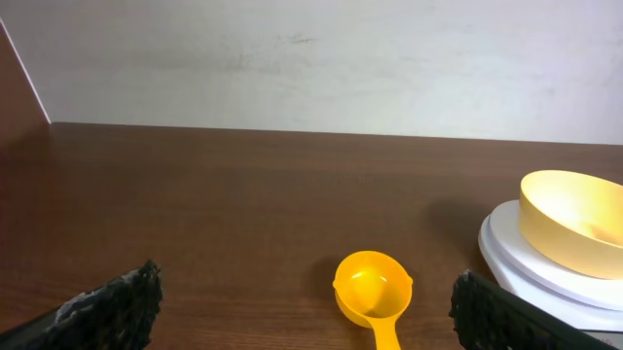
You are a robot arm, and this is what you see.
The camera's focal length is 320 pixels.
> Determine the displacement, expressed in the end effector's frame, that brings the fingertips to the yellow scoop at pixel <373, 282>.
right: 5.8 cm; down: 14.7 cm; forward: 14.9 cm
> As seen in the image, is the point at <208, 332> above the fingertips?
no
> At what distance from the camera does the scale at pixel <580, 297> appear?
approx. 26.0 cm
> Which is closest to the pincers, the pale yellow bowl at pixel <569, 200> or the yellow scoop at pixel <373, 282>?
the yellow scoop
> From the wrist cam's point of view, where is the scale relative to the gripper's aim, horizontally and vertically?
right: 22.4 cm; down: 13.4 cm
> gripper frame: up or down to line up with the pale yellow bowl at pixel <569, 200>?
down
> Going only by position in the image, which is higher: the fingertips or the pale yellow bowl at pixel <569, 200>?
the pale yellow bowl at pixel <569, 200>
